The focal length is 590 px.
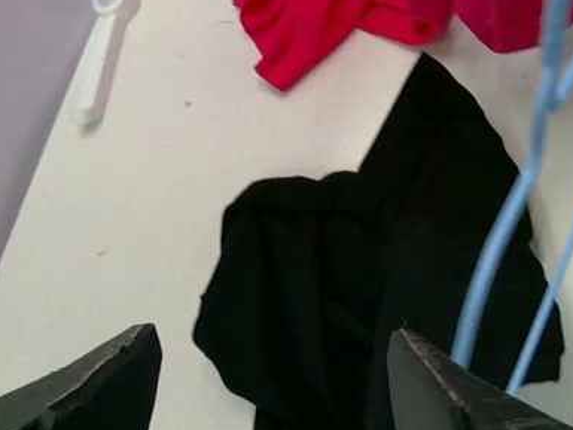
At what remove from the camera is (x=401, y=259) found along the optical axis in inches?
19.70

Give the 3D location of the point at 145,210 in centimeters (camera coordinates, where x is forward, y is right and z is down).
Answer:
(69.1, -16.5, -0.4)

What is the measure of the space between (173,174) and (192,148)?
0.126 ft

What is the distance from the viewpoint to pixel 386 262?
510 mm

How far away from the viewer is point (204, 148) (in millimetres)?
684

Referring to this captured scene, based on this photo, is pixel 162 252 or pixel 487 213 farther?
pixel 162 252

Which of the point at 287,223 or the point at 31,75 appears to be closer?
the point at 287,223

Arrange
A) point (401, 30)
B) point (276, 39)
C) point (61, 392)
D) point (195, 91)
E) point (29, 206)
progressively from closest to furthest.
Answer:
point (61, 392) → point (401, 30) → point (276, 39) → point (195, 91) → point (29, 206)

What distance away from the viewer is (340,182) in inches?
22.65

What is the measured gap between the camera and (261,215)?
56.9cm

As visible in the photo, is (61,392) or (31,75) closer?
(61,392)

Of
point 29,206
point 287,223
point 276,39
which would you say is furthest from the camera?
point 29,206

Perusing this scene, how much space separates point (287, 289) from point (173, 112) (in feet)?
1.000

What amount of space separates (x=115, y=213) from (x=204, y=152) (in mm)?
136

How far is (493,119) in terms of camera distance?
1.784 feet

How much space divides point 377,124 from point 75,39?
0.481m

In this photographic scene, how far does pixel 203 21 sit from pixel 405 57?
28.0 centimetres

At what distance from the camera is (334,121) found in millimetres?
620

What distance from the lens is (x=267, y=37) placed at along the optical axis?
0.687 m

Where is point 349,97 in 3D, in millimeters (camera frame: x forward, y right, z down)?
(621, 65, -121)

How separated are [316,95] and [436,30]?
0.138 meters

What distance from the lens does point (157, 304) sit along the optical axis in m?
0.637

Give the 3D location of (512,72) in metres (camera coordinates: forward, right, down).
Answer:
(0.551, 0.209, -0.131)
